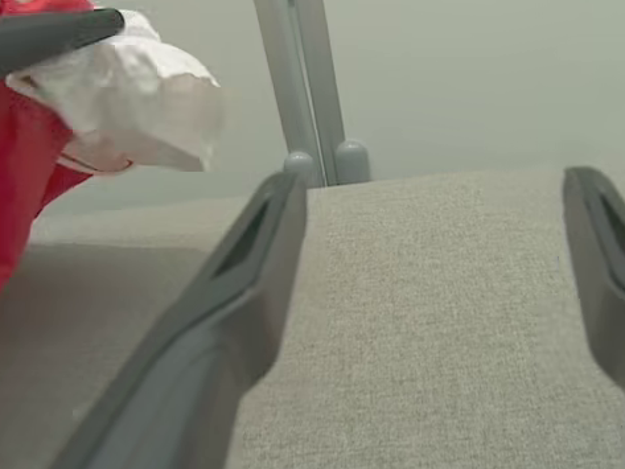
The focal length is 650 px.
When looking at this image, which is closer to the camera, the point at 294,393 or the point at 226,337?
the point at 226,337

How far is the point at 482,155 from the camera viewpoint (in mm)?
760

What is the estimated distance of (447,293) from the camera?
32.3cm

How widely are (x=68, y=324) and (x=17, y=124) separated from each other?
12.3cm

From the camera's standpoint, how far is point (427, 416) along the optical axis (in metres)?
0.27

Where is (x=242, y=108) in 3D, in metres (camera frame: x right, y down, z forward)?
(-0.078, -0.142, 0.740)

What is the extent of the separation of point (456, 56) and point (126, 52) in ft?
1.68

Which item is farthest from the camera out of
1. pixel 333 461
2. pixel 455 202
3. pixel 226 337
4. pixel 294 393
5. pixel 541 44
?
pixel 541 44

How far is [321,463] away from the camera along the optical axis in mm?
259

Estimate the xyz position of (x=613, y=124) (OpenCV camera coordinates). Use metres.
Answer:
(0.358, -0.127, 0.725)

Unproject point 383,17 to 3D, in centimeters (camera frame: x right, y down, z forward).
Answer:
(7.5, -23.3, 67.5)

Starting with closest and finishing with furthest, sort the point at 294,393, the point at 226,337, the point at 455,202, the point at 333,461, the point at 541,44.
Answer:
the point at 226,337
the point at 333,461
the point at 294,393
the point at 455,202
the point at 541,44

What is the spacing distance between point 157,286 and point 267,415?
12.2 cm

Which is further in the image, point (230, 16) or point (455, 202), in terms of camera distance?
point (230, 16)

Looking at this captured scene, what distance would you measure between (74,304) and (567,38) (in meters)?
0.56

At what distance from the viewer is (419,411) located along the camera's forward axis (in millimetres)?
268

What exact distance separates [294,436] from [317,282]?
0.311 feet

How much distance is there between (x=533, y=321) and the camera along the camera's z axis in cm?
29.7

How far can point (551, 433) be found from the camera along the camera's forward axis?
9.80 inches

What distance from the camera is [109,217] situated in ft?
1.51

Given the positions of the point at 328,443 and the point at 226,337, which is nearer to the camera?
the point at 226,337

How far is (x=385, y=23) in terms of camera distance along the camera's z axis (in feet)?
2.23

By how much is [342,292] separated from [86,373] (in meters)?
0.12
